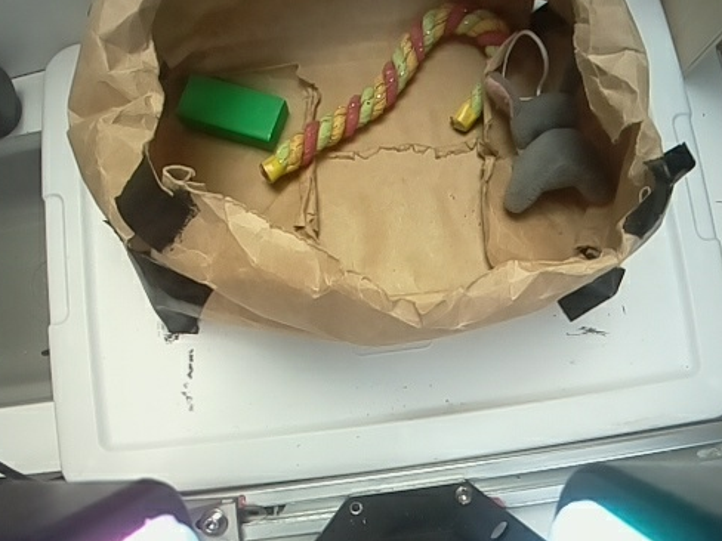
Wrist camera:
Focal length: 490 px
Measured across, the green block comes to 3.3 cm.
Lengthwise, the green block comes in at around 6.4 cm.
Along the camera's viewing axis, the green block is 28.4 cm out.
